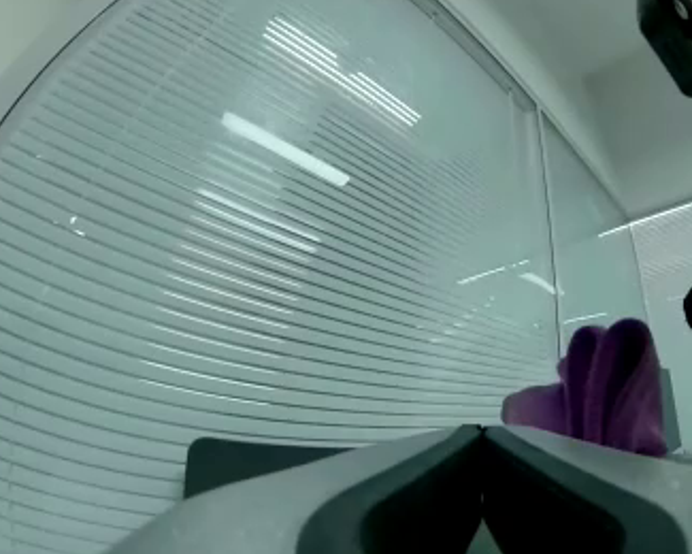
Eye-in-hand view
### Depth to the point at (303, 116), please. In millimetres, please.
Its depth is about 619 millimetres.

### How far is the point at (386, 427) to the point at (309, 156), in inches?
The distance is about 19.5 inches.

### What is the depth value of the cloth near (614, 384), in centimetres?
Roughly 9.2 centimetres.

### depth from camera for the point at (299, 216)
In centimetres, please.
56.4 centimetres or so.

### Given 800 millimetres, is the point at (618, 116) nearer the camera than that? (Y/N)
N.

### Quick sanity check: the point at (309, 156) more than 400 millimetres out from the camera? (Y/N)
Y.

